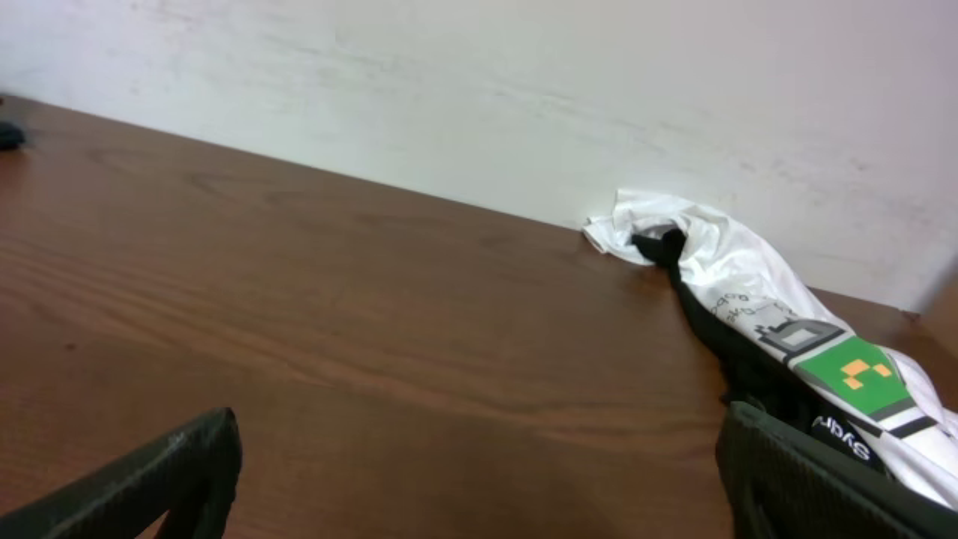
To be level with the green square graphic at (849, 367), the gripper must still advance 0.198 meters.
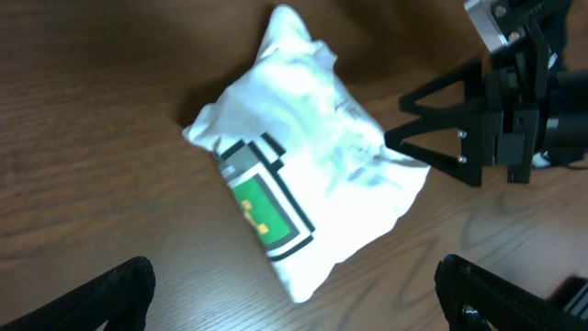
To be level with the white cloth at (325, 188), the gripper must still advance 0.172 meters.
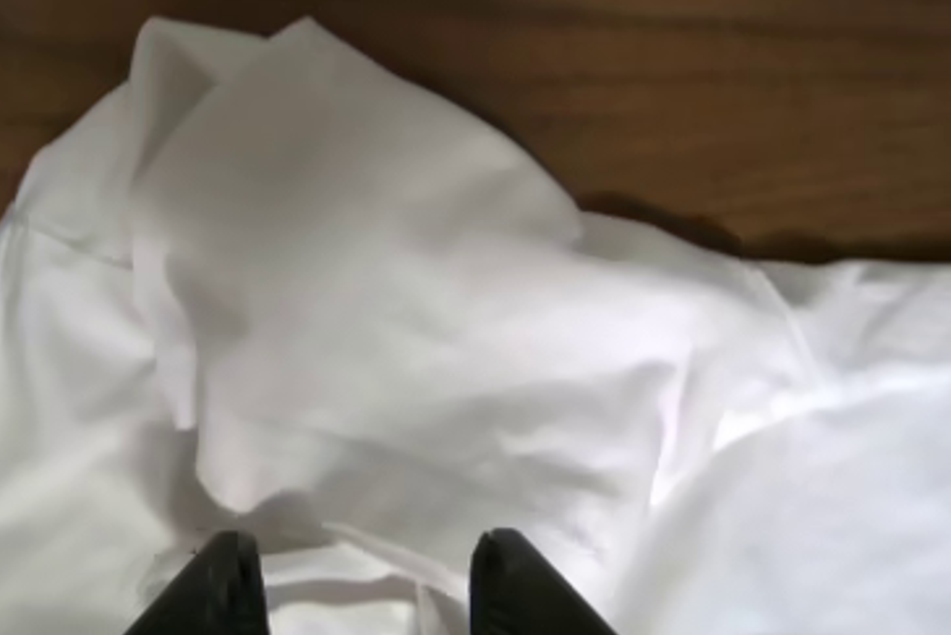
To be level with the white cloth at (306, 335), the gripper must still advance 0.118 meters.
